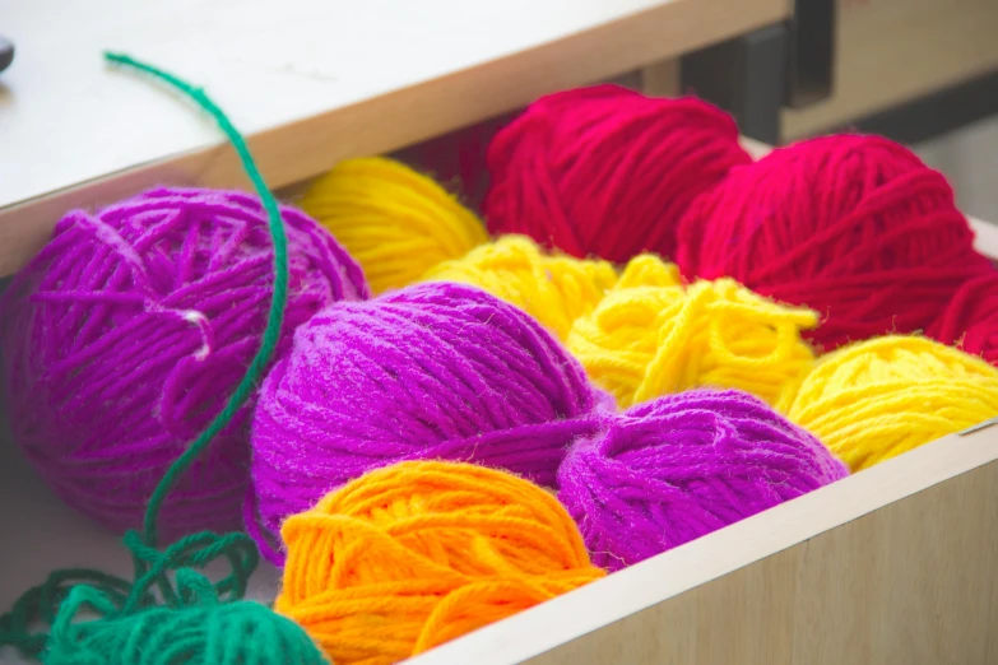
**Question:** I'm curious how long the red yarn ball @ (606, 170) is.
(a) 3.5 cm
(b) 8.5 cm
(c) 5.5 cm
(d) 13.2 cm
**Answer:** (b)

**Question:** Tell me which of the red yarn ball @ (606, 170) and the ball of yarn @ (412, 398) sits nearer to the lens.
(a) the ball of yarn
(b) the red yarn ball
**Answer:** (a)

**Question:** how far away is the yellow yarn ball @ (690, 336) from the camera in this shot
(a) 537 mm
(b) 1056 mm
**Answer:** (a)

